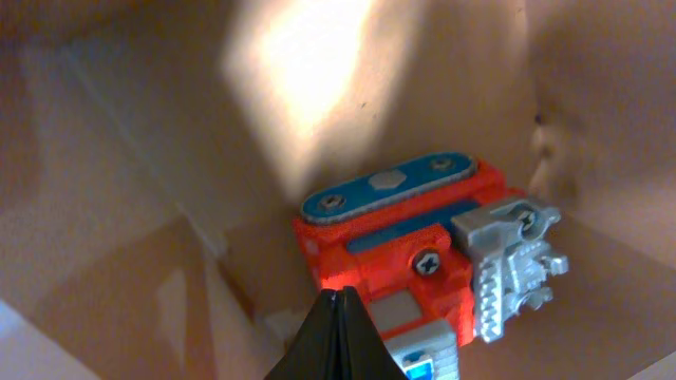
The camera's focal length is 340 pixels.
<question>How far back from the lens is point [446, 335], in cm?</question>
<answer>Approximately 10 centimetres.</answer>
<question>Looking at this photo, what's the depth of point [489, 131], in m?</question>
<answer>About 0.18 metres from the camera.</answer>
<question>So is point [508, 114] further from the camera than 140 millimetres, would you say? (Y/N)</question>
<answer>Y</answer>
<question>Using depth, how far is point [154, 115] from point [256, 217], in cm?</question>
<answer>Looks like 6 centimetres.</answer>
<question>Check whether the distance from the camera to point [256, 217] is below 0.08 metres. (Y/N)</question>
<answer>N</answer>
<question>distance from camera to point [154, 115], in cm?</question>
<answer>I'd estimate 13 centimetres.</answer>
